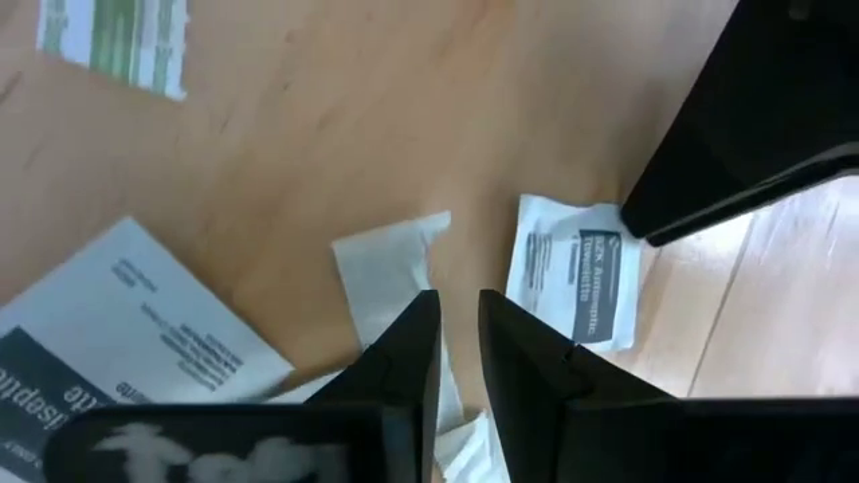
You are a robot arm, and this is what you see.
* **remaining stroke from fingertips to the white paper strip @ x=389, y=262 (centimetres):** 0.8
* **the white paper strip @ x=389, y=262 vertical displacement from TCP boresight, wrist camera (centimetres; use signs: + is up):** 1.1
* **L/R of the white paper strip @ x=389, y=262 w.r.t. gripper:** left
